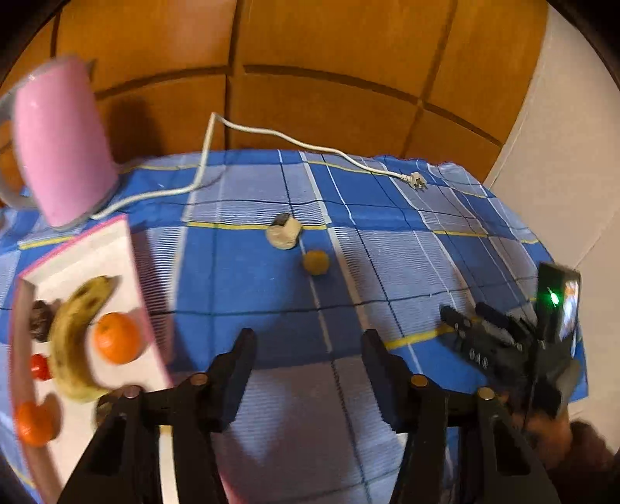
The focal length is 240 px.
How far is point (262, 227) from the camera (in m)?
0.266
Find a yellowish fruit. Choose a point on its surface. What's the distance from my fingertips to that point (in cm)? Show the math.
Where the fingertips would meet: pixel (307, 331), depth ≈ 13.1 cm
Yellowish fruit: pixel (315, 259), depth ≈ 22.7 cm
Forward = object depth - fingertip depth = 22.7 - 13.1 = 9.6 cm
Right of the fingertips ≈ 0.7 cm
Down from the fingertips ≈ -4.4 cm
Straight-line distance = √(forward² + right² + down²) = √(9.6² + 0.7² + (-4.4)²) = 10.6 cm
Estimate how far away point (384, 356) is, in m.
0.092
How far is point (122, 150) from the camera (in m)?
0.312
